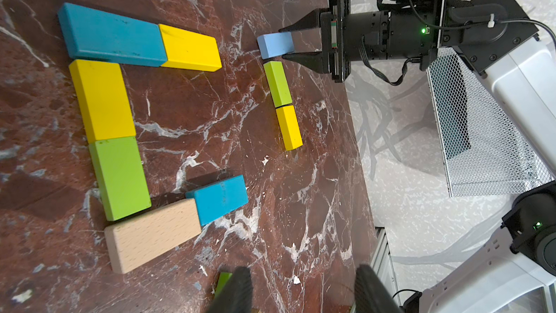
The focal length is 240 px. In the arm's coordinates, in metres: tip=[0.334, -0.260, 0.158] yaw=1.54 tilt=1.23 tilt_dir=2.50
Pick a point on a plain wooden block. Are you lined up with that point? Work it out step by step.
Plain wooden block: pixel (138, 238)
Going straight down, the gripper lands at: (136, 269)
Offset right in the picture ≈ -0.004 m
Offset up in the picture ≈ 0.017 m
Picture right, in the arm's axes = (cos(yaw), sin(yaw)) = (cos(1.54), sin(1.54)) = (0.031, 1.000)
Picture up, in the arm's axes = (-sin(yaw), cos(yaw)) = (-1.000, 0.031)
Move = offset right · picture right + offset up · picture up = -0.004 · (0.031, 1.000) + 0.017 · (-1.000, 0.031) = (-0.017, -0.003) m
New position = tip + move = (0.334, -0.260) + (-0.017, -0.003) = (0.317, -0.263) m
Length of the move = √((-0.017)² + (-0.003)²) = 0.017 m
Lined up (within 0.02 m)? 0.017 < 0.02, so yes
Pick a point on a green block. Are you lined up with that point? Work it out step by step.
Green block: pixel (117, 165)
Going straight down, the gripper lands at: (136, 269)
Offset right in the picture ≈ -0.028 m
Offset up in the picture ≈ 0.060 m
Picture right, in the arm's axes = (cos(yaw), sin(yaw)) = (cos(1.54), sin(1.54)) = (0.031, 1.000)
Picture up, in the arm's axes = (-sin(yaw), cos(yaw)) = (-1.000, 0.031)
Move = offset right · picture right + offset up · picture up = -0.028 · (0.031, 1.000) + 0.060 · (-1.000, 0.031) = (-0.061, -0.026) m
New position = tip + move = (0.334, -0.260) + (-0.061, -0.026) = (0.273, -0.286) m
Length of the move = √((-0.061)² + (-0.026)²) = 0.066 m
Lined up (within 0.02 m)? 0.066 ≥ 0.02, so no
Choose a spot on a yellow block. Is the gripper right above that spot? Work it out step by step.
Yellow block: pixel (190, 48)
Going straight down, the gripper lands at: (136, 269)
Offset right in the picture ≈ -0.001 m
Offset up in the picture ≈ 0.174 m
Picture right, in the arm's axes = (cos(yaw), sin(yaw)) = (cos(1.54), sin(1.54)) = (0.031, 1.000)
Picture up, in the arm's axes = (-sin(yaw), cos(yaw)) = (-1.000, 0.031)
Move = offset right · picture right + offset up · picture up = -0.001 · (0.031, 1.000) + 0.174 · (-1.000, 0.031) = (-0.174, 0.004) m
New position = tip + move = (0.334, -0.260) + (-0.174, 0.004) = (0.160, -0.256) m
Length of the move = √((-0.174)² + 0.004²) = 0.174 m
Lined up (within 0.02 m)? 0.174 ≥ 0.02, so no
